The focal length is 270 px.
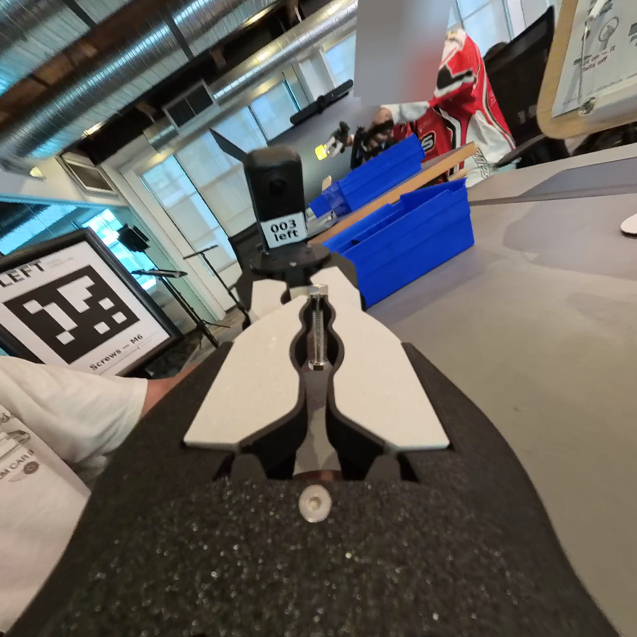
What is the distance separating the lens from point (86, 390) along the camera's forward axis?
392 millimetres

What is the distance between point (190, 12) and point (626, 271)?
3.667 m

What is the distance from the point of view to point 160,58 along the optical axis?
2.535m

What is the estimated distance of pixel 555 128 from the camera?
10.57 inches

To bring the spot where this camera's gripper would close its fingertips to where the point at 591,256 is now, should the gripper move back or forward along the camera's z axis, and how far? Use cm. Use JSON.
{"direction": "forward", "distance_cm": 13.0}

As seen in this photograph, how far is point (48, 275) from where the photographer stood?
52.5 centimetres

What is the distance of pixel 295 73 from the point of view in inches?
162.27

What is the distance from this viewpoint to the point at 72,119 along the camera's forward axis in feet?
8.673

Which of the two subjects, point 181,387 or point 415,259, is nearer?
point 181,387

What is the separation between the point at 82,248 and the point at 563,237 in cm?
83.4

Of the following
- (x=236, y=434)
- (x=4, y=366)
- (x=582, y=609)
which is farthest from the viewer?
(x=4, y=366)

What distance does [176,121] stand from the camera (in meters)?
3.638

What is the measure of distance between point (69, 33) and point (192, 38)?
984 mm

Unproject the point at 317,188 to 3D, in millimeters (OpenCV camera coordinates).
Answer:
(-21, -1802, 3708)

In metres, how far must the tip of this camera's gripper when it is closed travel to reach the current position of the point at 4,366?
0.470

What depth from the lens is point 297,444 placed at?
2.98 inches

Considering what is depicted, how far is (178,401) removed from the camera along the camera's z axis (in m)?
0.073

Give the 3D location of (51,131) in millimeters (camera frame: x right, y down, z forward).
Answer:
(-2643, -1854, 2650)

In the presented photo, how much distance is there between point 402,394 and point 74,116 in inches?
159.57

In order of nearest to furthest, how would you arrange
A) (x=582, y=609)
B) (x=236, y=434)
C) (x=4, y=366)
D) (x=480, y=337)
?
(x=582, y=609)
(x=236, y=434)
(x=480, y=337)
(x=4, y=366)

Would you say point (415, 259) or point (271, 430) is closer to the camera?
point (271, 430)

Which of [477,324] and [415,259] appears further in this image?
[415,259]

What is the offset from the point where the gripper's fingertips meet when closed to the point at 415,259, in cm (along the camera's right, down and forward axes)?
(15.3, -8.4, 27.7)

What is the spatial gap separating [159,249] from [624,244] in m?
5.289

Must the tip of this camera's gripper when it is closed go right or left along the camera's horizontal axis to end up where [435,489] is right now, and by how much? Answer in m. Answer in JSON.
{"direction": "right", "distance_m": 0.025}

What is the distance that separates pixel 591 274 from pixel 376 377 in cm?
30.1

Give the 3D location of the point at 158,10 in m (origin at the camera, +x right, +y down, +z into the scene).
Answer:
(-1.392, -2.686, 2.328)
